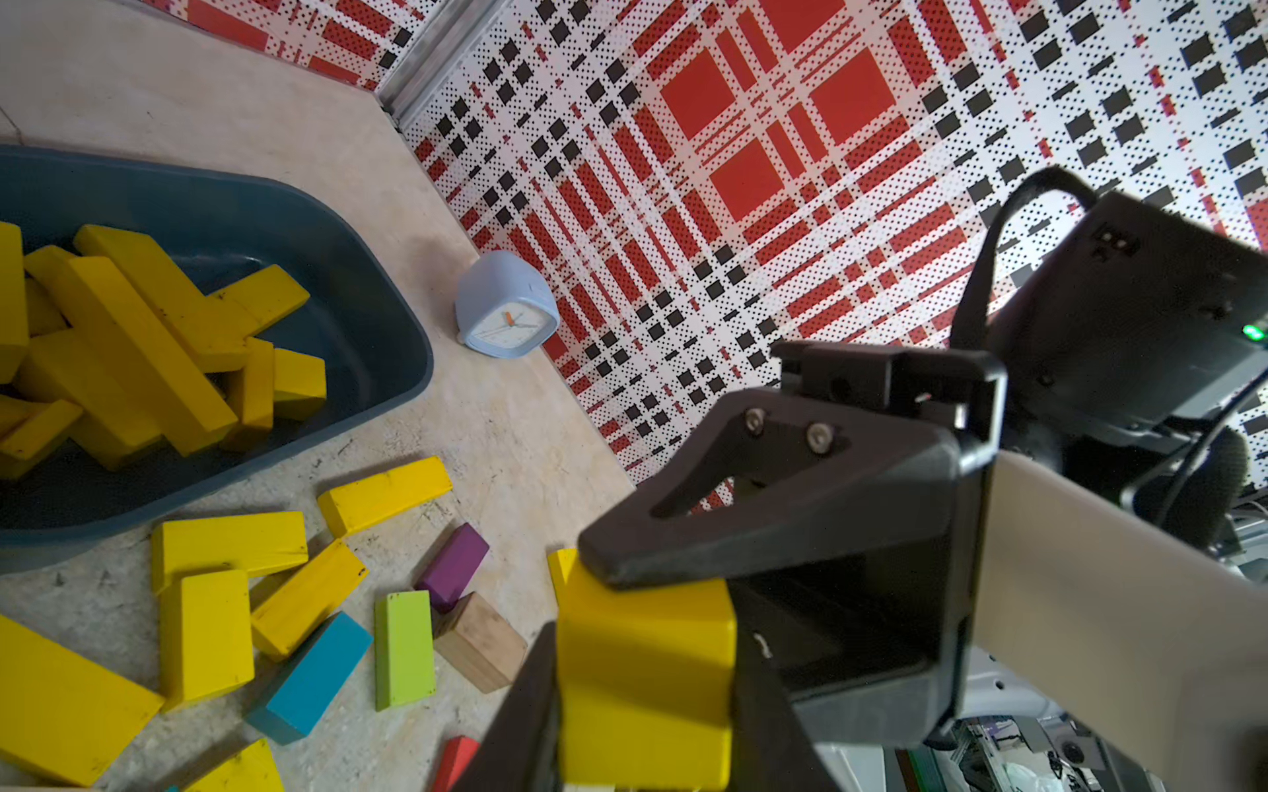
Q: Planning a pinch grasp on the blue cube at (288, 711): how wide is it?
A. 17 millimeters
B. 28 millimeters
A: B
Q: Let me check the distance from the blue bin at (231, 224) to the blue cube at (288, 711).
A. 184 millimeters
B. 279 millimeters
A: B
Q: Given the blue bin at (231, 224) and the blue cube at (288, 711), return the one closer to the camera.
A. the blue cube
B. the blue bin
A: A
